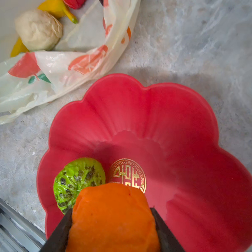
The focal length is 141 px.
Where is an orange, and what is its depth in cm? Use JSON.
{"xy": [112, 223], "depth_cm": 7.1}
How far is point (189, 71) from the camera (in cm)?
18.7
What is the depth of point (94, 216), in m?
0.073
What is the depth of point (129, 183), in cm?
20.9
